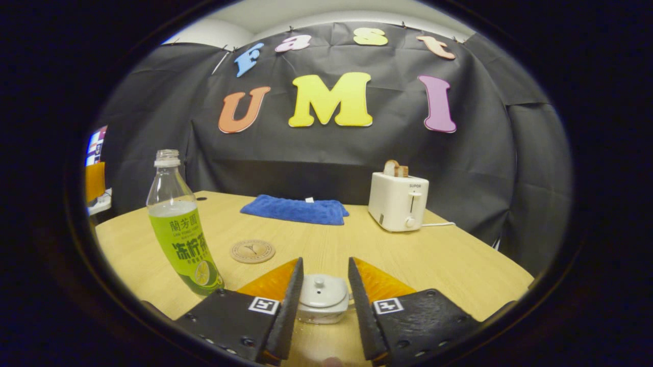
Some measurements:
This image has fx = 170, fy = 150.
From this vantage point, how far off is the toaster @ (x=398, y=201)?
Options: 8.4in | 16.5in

16.5in

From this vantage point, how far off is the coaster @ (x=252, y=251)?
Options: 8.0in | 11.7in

11.7in

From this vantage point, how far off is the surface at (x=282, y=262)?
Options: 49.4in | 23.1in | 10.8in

10.8in

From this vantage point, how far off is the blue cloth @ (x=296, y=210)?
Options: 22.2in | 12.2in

22.2in

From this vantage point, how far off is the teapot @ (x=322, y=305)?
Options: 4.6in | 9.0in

4.6in

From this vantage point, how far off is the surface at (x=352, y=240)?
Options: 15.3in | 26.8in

15.3in

